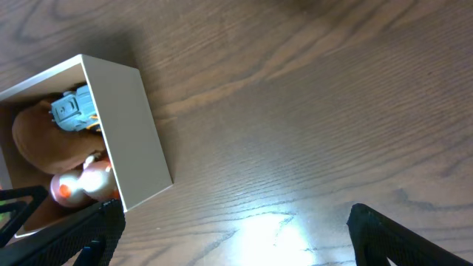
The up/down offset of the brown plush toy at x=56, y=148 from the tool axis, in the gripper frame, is 8 cm down.
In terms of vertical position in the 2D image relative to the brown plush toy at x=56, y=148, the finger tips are further down.
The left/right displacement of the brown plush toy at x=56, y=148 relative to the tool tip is 24 cm left.
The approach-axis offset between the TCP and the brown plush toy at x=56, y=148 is 21 cm.
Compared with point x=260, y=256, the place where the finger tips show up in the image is higher.
